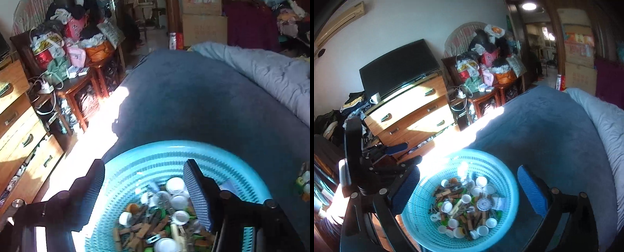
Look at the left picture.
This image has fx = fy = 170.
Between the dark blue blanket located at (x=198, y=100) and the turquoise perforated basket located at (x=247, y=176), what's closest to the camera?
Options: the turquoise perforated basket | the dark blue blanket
the turquoise perforated basket
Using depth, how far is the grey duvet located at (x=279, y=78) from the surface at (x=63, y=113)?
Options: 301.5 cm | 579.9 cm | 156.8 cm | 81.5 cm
156.8 cm
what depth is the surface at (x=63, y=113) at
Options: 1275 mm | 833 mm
1275 mm
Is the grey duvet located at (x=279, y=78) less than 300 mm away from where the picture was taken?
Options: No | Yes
No
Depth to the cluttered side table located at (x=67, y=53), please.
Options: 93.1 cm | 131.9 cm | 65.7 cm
131.9 cm
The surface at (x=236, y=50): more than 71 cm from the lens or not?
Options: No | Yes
Yes
